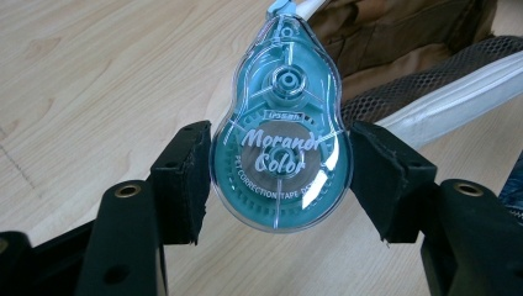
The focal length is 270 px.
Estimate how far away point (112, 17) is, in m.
0.291
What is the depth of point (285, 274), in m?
0.195
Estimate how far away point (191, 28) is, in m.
0.291
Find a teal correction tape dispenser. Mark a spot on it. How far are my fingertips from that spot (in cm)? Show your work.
Where the fingertips would meet: at (285, 163), depth ≈ 11.2 cm
Teal correction tape dispenser: at (281, 154), depth ≈ 9.1 cm
Ahead = object depth − fingertip depth = 9.1 − 11.2 = -2.1 cm
Right of the fingertips ≈ -0.3 cm
Down from the fingertips ≈ -0.4 cm
Total distance = √(ahead² + right² + down²) = √((-2.1)² + (-0.3)² + (-0.4)²) = 2.2 cm
